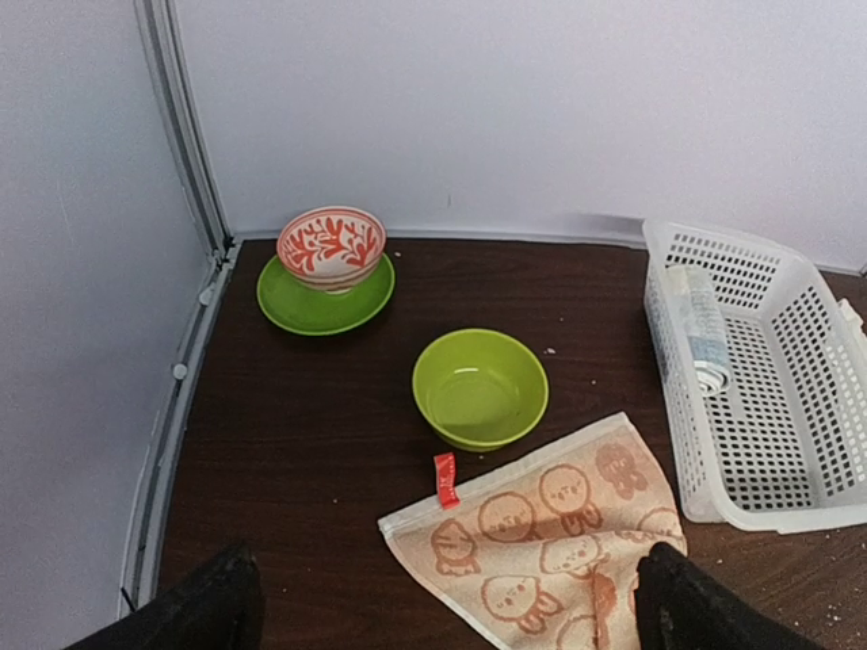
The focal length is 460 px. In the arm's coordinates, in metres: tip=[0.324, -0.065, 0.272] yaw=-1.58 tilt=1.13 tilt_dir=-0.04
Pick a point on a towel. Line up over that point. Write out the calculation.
Towel: pixel (534, 558)
Where the gripper would land: (420, 633)
Error right in the image ≈ 0.082 m
Error up in the image ≈ 0.054 m
Image right, in the arm's axes = (cos(yaw), sin(yaw)) = (cos(-1.58), sin(-1.58)) = (-0.009, -1.000)
Image up, in the arm's axes = (-sin(yaw), cos(yaw)) = (1.000, -0.009)
Move = error right × image right + error up × image up = 0.082 × (-0.009, -1.000) + 0.054 × (1.000, -0.009) = (0.053, -0.082) m
Goal = tip + move = (0.324, -0.065) + (0.053, -0.082) = (0.377, -0.147) m
Length of the move = √(0.053² + (-0.082)²) = 0.098 m
Lined up before the move (within 0.02 m)? 0.098 ≥ 0.02, so no
